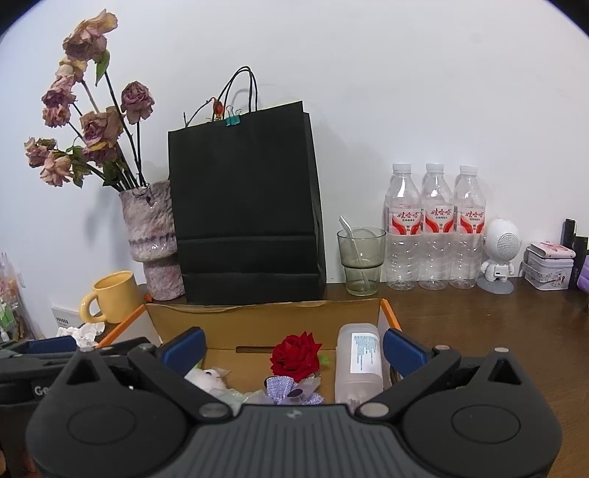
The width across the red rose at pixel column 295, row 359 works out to 1.9 in.
